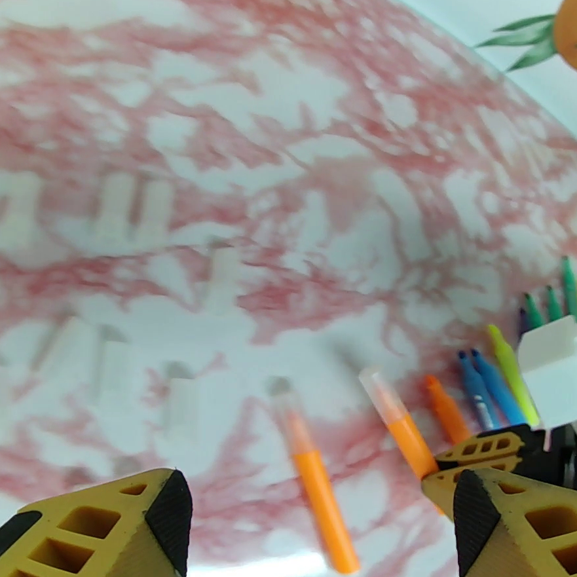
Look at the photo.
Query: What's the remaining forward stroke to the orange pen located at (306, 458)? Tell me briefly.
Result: About 10.4 cm along the axis.
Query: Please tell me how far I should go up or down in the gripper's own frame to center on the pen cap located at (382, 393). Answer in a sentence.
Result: The up/down move of the end effector in its own frame that lines it up with the pen cap located at (382, 393) is 9.8 cm down.
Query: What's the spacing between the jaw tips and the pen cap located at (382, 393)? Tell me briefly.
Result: 17.3 cm away.
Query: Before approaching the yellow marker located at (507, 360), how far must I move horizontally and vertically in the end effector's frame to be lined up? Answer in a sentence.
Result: It's 18.2 cm to the right and 15.2 cm down.
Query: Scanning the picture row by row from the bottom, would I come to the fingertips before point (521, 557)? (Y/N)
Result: N.
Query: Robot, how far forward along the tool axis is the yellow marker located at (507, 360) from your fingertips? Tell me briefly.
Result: Around 22.3 cm to go.
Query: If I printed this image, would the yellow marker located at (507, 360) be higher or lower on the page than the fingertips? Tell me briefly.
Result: In the image, the yellow marker located at (507, 360) appears higher than the fingertips.
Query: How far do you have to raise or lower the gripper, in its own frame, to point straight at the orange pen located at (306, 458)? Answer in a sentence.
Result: The up/down move of the end effector in its own frame that lines it up with the orange pen located at (306, 458) is 11.9 cm down.
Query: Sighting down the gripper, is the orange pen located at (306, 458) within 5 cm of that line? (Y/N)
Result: N
